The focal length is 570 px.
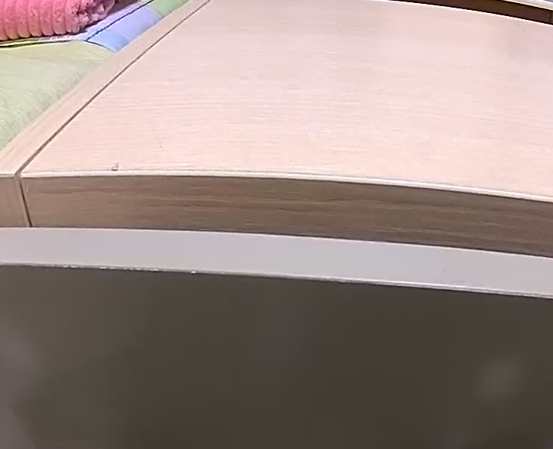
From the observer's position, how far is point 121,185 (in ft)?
0.600

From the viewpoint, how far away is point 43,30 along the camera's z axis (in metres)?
0.715

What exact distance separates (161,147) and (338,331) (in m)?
0.102

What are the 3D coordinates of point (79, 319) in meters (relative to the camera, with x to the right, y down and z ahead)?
(-0.047, 0.022, 0.134)

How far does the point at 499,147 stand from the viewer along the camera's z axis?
0.199m

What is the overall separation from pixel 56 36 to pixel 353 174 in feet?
2.238

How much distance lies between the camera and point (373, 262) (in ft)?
0.406

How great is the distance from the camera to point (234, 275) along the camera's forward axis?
12.2cm

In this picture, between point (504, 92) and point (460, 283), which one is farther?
point (504, 92)

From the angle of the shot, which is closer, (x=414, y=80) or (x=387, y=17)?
(x=414, y=80)

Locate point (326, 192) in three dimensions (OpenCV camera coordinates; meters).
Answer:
(0.015, -0.010, 0.176)

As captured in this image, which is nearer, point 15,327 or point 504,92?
point 15,327

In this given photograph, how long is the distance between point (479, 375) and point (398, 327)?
0.94 inches

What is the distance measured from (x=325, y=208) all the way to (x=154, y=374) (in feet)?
0.240

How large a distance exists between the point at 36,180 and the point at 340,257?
0.372 ft

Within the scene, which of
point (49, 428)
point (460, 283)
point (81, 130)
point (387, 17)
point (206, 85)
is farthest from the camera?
point (387, 17)

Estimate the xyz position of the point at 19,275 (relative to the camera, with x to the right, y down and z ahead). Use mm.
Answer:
(-62, 10, 130)

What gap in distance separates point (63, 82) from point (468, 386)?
0.577m

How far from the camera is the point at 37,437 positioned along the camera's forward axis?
15.9 cm

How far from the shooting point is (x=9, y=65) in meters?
0.597

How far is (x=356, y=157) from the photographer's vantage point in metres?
0.187

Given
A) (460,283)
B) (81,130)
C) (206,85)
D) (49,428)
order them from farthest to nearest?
(206,85), (81,130), (49,428), (460,283)

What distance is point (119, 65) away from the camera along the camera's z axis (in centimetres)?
28.8
